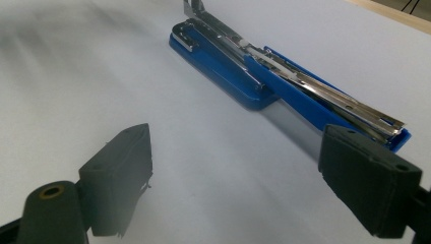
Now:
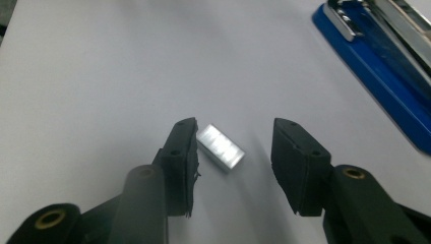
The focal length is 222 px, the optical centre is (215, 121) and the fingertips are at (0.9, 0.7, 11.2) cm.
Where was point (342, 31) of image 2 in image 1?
[185, 46]
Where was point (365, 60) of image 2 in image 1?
[204, 61]
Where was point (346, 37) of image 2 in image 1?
[189, 49]
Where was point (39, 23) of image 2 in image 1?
out of view
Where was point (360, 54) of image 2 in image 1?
[200, 58]
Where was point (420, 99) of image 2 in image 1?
[238, 75]
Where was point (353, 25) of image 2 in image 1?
[190, 41]
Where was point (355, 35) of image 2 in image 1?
[192, 47]
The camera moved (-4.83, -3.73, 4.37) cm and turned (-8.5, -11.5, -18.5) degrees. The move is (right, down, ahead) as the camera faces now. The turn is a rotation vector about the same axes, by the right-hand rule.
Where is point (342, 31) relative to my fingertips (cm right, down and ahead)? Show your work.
Same point in image 1: (185, 46)
Lens distortion: small
Corrected for the turn = (185, 46) rotated by (8.5, 11.5, 18.5) degrees = (261, 8)
Parallax in x = 261 - 342 = -81 px
Pixels from centre = 261 - 215 = 46 px
Depth = (focal length × move right - pixels from centre × move ahead) / parallax = (222 × (-4.83) - 46 × 4.37) / (-81) = (-1072.26 - 201.02) / (-81) = -1273.28 / (-81) = 15.7 cm
Right of the camera ≈ 9.1 cm
Down from the camera ≈ -6.5 cm
Offset = (right, down, depth) - fingertips = (9.1, -6.5, 15.7) - (0.9, 0.7, 11.2) = (8.2, -7.2, 4.5) cm
Between the fingers? no
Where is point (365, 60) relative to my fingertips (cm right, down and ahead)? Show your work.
Same point in image 1: (204, 61)
Lens distortion: small
Corrected for the turn = (204, 61) rotated by (8.5, 11.5, 18.5) degrees = (276, 30)
Parallax in x = 276 - 365 = -89 px
Pixels from centre = 276 - 215 = 61 px
Depth = (focal length × move right - pixels from centre × move ahead) / parallax = (222 × (-4.83) - 61 × 4.37) / (-89) = (-1072.26 - 266.57) / (-89) = -1338.83 / (-89) = 15.0 cm
Right of the camera = (x - centre x) × depth / focal length = (365 - 215) × 15.0 / 222 = 10.1 cm
Down from the camera = (y - centre y) × depth / focal length = (60 - 121) × 15.0 / 222 = -4.1 cm
Offset = (right, down, depth) - fingertips = (10.1, -4.1, 15.0) - (0.9, 0.7, 11.2) = (9.2, -4.8, 3.8) cm
Between the fingers? no
